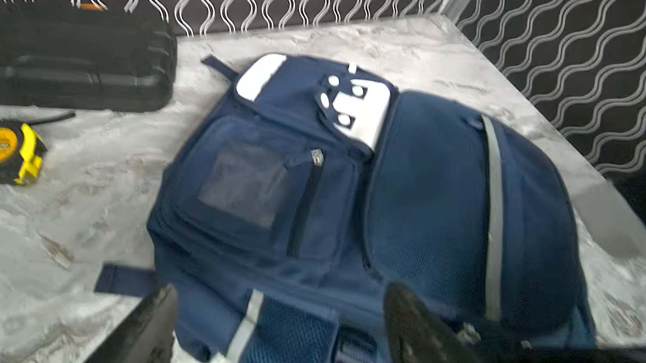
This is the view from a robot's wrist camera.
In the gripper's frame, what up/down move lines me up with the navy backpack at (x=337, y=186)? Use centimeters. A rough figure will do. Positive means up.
-10
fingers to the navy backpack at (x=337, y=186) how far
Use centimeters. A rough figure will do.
22
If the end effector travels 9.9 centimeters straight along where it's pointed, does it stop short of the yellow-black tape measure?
yes
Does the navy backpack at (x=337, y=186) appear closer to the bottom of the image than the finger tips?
no
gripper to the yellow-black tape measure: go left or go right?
left
